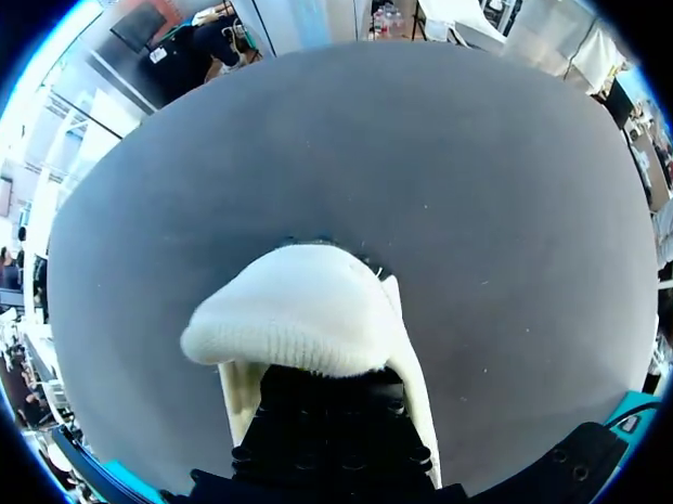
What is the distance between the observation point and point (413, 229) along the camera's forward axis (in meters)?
0.16

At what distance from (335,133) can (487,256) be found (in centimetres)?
15.8

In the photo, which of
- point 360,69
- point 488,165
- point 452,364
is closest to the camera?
point 452,364

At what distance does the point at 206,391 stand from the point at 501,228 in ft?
0.94

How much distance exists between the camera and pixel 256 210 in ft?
0.56

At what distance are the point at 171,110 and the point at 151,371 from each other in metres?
0.34

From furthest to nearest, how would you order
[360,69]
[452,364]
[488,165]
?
[360,69]
[488,165]
[452,364]

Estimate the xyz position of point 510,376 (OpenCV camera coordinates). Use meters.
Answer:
(0.148, 0.104, 0.129)

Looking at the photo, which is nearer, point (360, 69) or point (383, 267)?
point (383, 267)

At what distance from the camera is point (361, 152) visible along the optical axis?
171 mm

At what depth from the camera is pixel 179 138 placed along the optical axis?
0.20 metres

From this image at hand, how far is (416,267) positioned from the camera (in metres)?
0.15

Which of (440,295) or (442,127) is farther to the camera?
(442,127)

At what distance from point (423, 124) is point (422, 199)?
0.08 m

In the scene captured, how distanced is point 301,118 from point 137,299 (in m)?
0.25

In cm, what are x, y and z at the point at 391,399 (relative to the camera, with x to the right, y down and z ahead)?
(2.0, 5.3, 6.8)

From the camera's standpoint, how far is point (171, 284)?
0.17 m

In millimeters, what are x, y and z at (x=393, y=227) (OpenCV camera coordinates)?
(41, -18, 159)

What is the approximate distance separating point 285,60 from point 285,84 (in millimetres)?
56

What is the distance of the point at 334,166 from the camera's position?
0.17 m

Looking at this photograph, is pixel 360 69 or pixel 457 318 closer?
pixel 457 318

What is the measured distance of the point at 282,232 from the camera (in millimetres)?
167

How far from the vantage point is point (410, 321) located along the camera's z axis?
0.485ft
